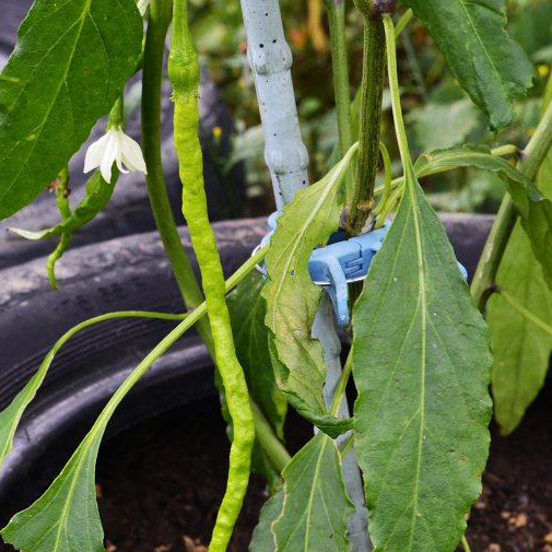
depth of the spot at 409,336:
54.4 centimetres
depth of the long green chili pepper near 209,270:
56.5 centimetres
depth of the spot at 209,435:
86.8 centimetres
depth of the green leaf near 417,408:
53.9 centimetres
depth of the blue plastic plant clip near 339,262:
60.2 centimetres
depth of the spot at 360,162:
59.8 centimetres
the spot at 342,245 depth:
60.6 centimetres
